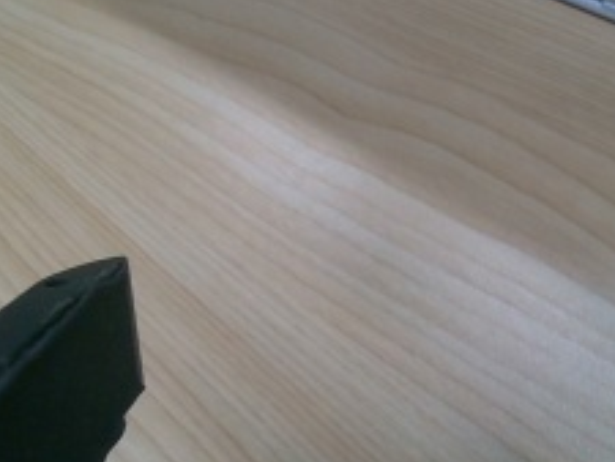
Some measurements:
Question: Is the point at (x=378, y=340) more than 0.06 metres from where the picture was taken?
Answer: yep

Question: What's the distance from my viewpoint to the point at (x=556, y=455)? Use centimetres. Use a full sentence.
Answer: The point at (x=556, y=455) has a depth from the camera of 12.3 centimetres.

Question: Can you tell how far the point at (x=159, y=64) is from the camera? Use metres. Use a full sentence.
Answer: In this image, the depth of the point at (x=159, y=64) is roughly 0.203 metres.

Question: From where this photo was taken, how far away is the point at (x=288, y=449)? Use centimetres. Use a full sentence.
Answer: Seen from the camera, the point at (x=288, y=449) lies at a depth of 13.2 centimetres.

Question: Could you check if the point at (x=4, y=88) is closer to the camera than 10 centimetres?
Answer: nope

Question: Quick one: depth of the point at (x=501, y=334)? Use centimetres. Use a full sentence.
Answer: Seen from the camera, the point at (x=501, y=334) lies at a depth of 13.8 centimetres.

